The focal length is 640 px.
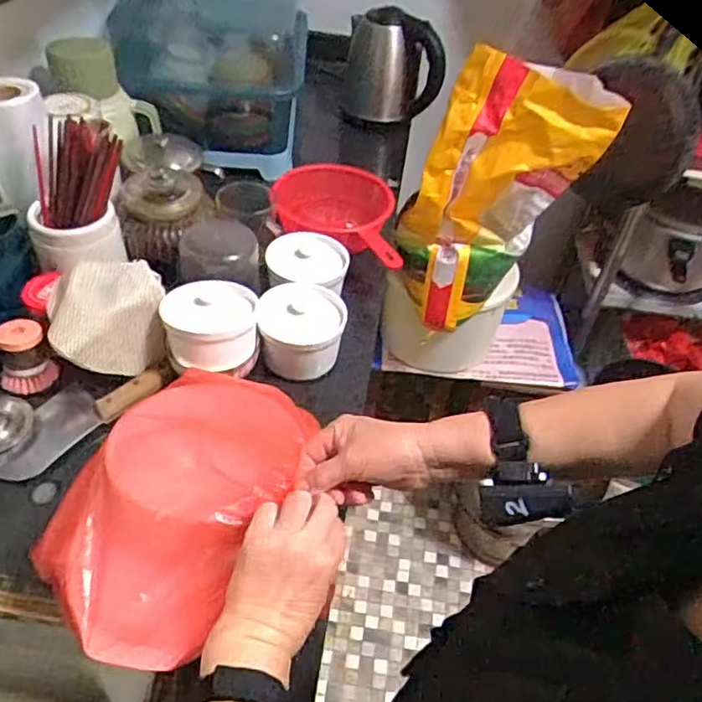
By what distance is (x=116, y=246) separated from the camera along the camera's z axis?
800mm

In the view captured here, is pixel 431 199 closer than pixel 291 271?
No

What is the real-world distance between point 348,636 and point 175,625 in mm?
936

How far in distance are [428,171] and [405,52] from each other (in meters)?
0.295

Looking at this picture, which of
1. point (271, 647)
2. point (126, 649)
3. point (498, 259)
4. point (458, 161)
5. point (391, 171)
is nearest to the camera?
point (271, 647)

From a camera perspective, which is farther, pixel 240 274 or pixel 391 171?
pixel 391 171

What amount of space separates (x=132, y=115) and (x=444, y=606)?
1.132m

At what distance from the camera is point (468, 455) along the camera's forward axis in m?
0.518

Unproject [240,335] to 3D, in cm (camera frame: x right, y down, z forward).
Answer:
(-12.5, -1.8, 72.7)

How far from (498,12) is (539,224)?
0.442 metres

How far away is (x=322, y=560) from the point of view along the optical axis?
474 mm

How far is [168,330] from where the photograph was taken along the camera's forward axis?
2.348ft

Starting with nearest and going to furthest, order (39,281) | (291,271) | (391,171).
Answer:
(39,281), (291,271), (391,171)

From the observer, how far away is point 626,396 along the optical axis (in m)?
0.498

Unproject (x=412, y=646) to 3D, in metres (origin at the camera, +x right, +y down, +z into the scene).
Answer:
(0.127, 0.610, 1.319)

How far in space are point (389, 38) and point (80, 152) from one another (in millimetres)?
626

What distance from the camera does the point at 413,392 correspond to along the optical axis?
5.496ft

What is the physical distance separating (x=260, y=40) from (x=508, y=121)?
452 millimetres

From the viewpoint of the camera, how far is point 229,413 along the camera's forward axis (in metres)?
0.613

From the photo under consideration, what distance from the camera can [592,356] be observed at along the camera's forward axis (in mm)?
1593

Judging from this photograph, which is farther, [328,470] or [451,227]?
[451,227]

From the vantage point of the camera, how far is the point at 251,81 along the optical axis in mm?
1191

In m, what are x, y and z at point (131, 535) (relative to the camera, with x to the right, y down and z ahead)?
(-0.176, 0.149, 0.514)
